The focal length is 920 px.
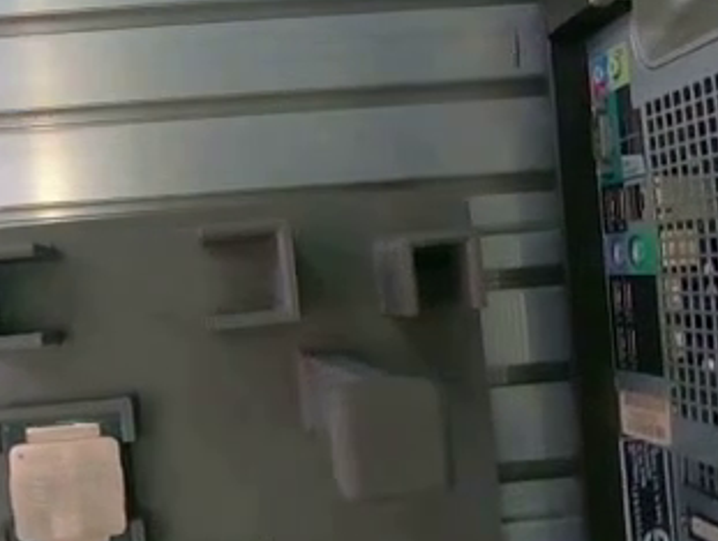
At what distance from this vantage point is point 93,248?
13.99 inches

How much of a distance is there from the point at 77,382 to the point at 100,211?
2.74 inches

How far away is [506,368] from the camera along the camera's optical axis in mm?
392

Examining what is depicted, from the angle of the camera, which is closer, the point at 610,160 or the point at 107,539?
the point at 107,539

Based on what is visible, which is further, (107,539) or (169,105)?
(169,105)

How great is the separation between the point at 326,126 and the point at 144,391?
0.131 metres

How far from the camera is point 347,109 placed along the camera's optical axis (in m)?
0.382

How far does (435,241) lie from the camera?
13.45 inches

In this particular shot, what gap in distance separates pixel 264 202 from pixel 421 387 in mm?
156

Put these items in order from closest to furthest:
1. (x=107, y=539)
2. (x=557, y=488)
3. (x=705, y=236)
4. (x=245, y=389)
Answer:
(x=705, y=236), (x=107, y=539), (x=245, y=389), (x=557, y=488)

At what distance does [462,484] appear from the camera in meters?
0.382

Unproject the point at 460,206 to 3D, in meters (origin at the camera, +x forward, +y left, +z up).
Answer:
(0.384, -0.040, 0.026)

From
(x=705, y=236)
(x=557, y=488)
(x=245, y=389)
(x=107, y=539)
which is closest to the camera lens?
(x=705, y=236)

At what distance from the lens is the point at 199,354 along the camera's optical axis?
0.362 meters

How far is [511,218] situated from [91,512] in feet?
0.679

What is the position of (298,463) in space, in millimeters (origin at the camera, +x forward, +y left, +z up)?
(369, 25, -77)

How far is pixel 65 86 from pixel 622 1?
21.5 cm

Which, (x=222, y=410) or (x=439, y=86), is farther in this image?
(x=439, y=86)

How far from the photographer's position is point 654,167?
0.338 metres

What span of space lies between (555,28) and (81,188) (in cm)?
19.9

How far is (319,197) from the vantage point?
1.239 ft

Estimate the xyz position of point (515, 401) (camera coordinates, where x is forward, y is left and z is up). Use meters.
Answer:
(0.391, -0.063, -0.054)

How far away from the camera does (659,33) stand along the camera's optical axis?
1.076ft
